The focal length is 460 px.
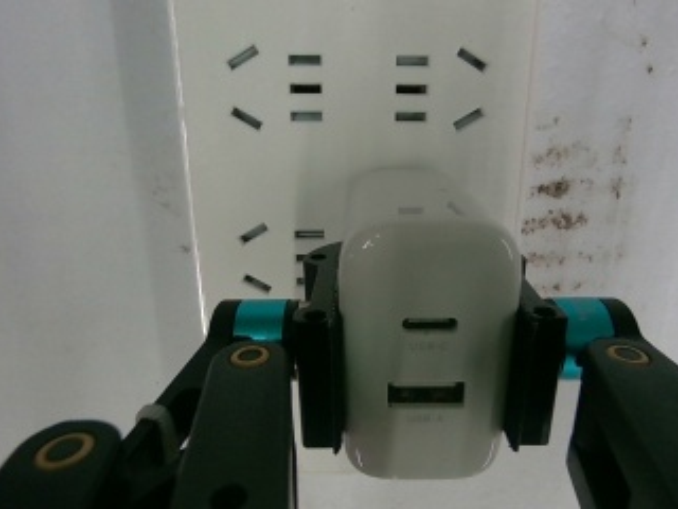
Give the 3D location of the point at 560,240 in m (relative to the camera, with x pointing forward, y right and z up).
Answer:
(0.149, 0.074, 0.005)

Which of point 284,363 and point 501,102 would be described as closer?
point 284,363

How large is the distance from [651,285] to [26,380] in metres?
0.219

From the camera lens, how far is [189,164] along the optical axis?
0.375ft

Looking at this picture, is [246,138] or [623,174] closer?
[246,138]

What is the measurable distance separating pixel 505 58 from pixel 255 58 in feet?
0.193

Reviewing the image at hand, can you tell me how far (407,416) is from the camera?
0.084 m

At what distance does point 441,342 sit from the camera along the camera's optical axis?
79 millimetres

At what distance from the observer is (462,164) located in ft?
0.375

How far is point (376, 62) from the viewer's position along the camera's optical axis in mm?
107

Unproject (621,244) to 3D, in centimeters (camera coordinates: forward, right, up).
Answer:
(15.0, 9.5, 0.3)

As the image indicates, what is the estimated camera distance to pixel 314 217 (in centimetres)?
11.8

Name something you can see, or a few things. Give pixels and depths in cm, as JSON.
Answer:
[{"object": "charger", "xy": [429, 350], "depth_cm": 8.0}]

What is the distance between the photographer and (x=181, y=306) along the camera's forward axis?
15.5cm

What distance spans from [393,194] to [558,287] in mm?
99

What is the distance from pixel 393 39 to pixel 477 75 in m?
0.022

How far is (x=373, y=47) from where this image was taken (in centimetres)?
10.7
